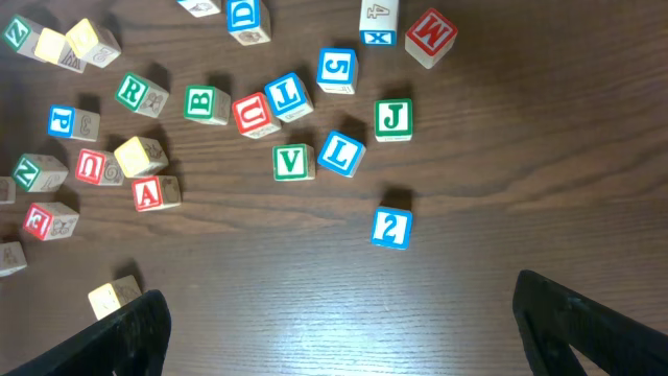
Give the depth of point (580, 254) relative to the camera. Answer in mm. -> 275 millimeters
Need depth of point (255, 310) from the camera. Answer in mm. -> 329 millimeters
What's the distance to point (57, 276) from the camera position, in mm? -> 373 millimeters
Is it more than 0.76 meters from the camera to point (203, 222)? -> no
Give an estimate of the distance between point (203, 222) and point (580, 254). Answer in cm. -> 34.0 centimeters
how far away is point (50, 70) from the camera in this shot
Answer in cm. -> 37.6 centimeters
